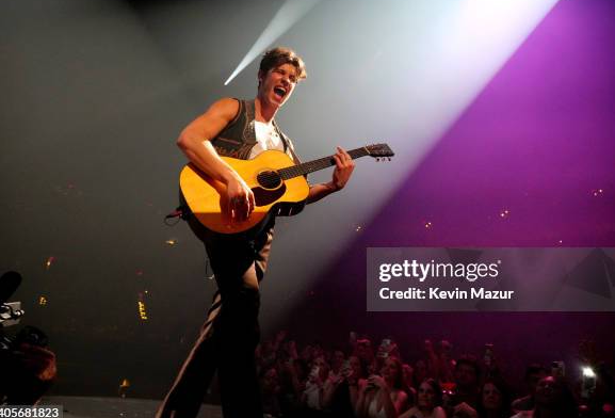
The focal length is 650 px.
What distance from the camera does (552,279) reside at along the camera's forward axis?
14.5 feet

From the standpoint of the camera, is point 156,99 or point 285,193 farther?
point 156,99

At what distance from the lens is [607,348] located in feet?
14.7

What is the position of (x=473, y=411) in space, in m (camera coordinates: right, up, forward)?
(0.96, -1.16, 3.75)

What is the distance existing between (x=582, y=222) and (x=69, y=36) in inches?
161

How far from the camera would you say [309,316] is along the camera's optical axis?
5020 mm

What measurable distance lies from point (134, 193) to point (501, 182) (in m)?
2.85

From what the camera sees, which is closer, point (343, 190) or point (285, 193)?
point (285, 193)

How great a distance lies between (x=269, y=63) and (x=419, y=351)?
2381 millimetres

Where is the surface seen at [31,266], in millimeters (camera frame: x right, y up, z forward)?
(-2262, -467, 5340)

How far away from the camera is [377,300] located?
4538 mm

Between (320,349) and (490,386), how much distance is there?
1.38 metres

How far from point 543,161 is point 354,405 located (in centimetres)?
219

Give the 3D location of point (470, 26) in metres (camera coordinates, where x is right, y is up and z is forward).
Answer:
(1.23, 1.38, 4.90)

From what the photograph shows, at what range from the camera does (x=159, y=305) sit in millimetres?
5259

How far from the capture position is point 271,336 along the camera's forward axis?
16.4 feet

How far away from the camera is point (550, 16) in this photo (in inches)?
189

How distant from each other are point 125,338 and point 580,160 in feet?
12.2

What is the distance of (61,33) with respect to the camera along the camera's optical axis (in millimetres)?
5089

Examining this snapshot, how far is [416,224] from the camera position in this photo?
4.75m

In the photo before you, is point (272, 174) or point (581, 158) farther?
point (581, 158)
